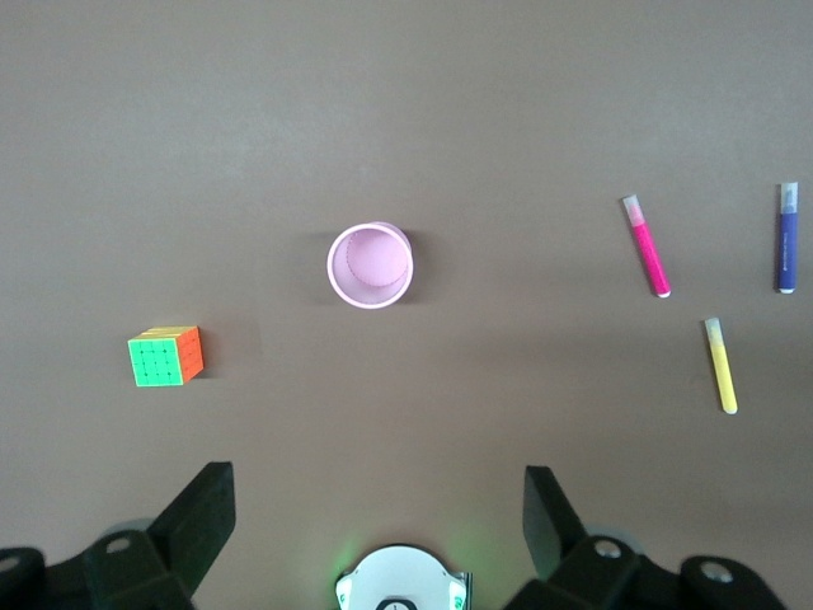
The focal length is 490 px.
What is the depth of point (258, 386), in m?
0.653
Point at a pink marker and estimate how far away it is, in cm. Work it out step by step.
Location: (656, 272)
Edge pixels: (629, 195), (664, 296)
Span in the image = √((664 - 629)² + (296 - 195)²) = 107 px
True span ≈ 13.0 cm
Distance = focal length · true span / span in the image = 490 · 13.0 / 107 = 59.5 cm
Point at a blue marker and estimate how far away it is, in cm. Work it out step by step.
Location: (792, 187)
Edge pixels: (786, 293), (789, 183)
Span in the image = √((789 - 786)² + (293 - 183)²) = 110 px
True span ≈ 12.9 cm
Distance = focal length · true span / span in the image = 490 · 12.9 / 110 = 57.5 cm
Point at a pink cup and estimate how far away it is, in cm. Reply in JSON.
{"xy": [371, 254], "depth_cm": 59.9}
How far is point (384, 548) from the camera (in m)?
0.698
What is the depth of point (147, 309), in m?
0.635
